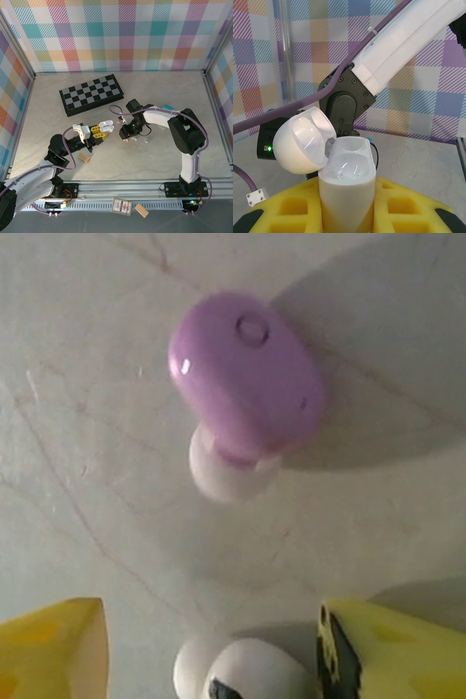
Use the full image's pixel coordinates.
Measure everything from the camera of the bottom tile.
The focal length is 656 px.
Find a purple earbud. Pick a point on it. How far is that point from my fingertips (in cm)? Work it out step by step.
Where the fingertips would meet: at (212, 633), depth ≈ 9.3 cm
Purple earbud: at (248, 376), depth ≈ 7.6 cm
Forward = object depth - fingertip depth = 7.6 - 9.3 = -1.7 cm
Right of the fingertips ≈ 0.4 cm
Down from the fingertips ≈ -3.6 cm
Total distance = sqrt(forward^2 + right^2 + down^2) = sqrt((-1.7)^2 + 0.4^2 + (-3.6)^2) = 4.0 cm
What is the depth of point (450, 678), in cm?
6.9
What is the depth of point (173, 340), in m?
0.081
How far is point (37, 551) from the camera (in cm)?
12.1
